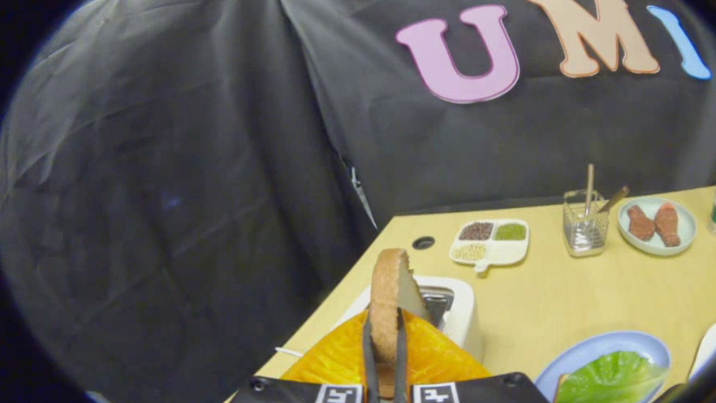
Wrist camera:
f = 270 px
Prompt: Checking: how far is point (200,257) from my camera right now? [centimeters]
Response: 53.3

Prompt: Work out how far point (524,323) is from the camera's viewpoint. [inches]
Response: 11.7

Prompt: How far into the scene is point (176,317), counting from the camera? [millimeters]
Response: 450

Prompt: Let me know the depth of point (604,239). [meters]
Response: 0.330

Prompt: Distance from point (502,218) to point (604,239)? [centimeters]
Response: 29.5

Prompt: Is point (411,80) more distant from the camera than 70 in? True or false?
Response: false

